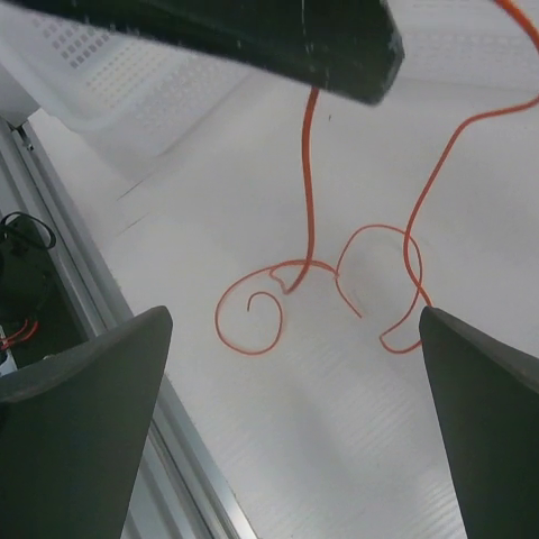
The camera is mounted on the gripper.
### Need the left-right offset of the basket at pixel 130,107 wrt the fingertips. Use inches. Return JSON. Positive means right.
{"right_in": -5.8}

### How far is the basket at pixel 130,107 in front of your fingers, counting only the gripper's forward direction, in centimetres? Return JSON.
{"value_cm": 26.8}

